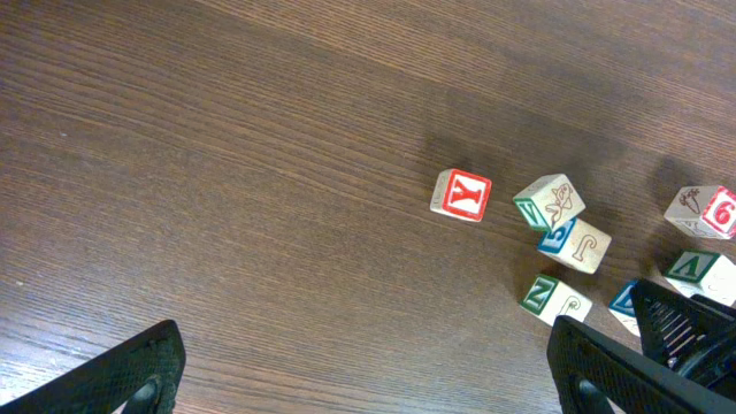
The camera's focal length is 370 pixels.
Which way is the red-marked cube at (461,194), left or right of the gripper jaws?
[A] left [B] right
[B]
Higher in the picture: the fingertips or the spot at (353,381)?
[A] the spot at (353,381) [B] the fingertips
[B]
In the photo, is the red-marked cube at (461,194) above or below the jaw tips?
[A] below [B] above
[B]
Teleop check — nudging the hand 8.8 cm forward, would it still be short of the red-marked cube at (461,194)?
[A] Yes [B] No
[A]
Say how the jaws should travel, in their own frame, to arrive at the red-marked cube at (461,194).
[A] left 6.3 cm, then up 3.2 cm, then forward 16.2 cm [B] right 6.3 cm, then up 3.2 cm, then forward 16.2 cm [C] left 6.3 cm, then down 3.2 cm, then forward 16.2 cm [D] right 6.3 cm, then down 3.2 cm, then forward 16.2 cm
[D]
